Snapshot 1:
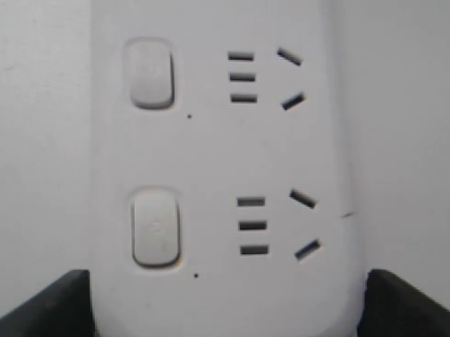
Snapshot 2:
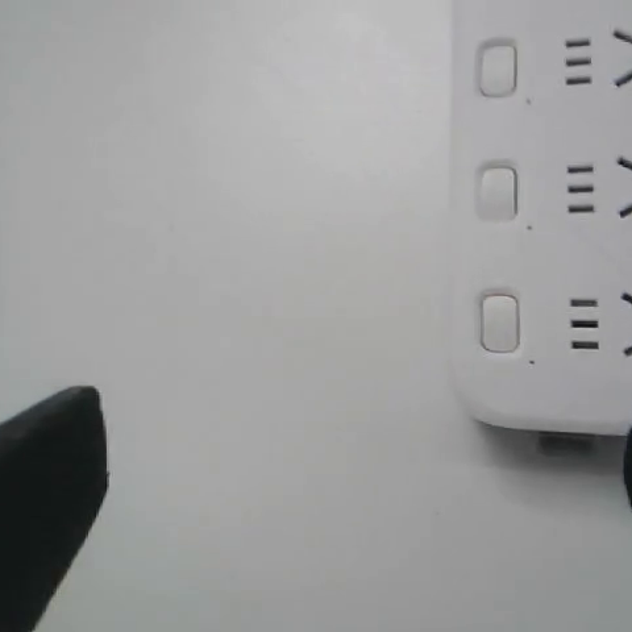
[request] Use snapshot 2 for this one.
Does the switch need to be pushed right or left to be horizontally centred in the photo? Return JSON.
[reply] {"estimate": "left"}
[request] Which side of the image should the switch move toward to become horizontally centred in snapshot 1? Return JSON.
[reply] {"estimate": "right"}
